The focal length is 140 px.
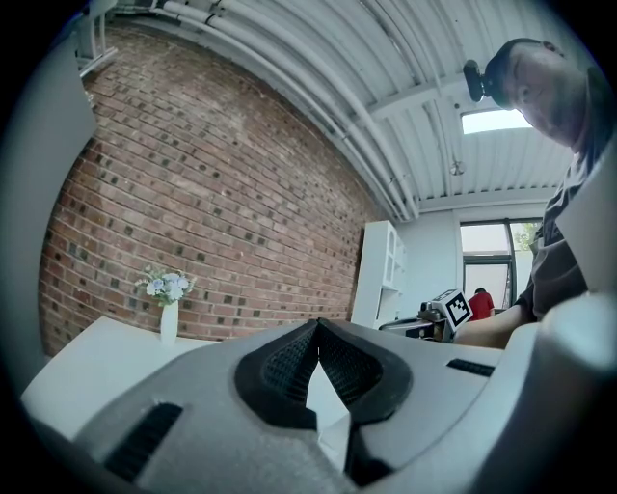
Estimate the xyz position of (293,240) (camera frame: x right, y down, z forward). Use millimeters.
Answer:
(-127, -31, 973)

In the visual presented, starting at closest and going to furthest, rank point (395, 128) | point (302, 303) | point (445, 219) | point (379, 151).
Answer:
point (302, 303), point (395, 128), point (379, 151), point (445, 219)

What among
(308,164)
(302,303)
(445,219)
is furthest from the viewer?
(445,219)

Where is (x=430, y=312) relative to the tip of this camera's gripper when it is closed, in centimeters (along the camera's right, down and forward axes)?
(24.1, 8.8, 13.3)

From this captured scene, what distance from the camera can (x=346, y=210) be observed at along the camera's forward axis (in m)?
1.42

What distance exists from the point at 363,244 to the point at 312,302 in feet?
2.71

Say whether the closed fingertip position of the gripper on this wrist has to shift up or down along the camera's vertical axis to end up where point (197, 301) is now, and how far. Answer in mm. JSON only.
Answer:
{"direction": "down", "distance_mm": 216}

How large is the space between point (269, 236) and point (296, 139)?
0.82m

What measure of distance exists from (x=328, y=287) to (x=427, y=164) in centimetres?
204.7

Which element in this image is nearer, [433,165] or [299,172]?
[299,172]

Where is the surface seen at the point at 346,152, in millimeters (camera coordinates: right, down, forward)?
(373, -1015, 1424)

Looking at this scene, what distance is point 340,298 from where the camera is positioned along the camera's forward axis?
4.287ft

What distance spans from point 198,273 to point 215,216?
29.1cm

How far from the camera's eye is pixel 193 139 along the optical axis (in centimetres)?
53.4

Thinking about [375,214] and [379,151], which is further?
[375,214]

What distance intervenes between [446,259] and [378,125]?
206.6 cm

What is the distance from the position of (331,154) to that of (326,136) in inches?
8.22

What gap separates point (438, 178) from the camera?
1.64 metres

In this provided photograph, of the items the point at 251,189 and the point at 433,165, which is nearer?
the point at 251,189

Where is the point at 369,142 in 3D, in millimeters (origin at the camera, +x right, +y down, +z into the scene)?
(657, -1186, 1412)

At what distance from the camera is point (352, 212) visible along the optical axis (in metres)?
1.49

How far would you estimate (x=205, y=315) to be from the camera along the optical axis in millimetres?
585

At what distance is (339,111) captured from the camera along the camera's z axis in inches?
38.06

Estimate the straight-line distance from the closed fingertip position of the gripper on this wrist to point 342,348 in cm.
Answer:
3.6

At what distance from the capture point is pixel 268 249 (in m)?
0.85

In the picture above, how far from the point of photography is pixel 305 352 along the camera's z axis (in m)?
0.09

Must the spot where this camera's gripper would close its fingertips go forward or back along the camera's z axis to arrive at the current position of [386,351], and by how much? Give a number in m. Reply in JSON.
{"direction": "back", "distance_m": 0.049}
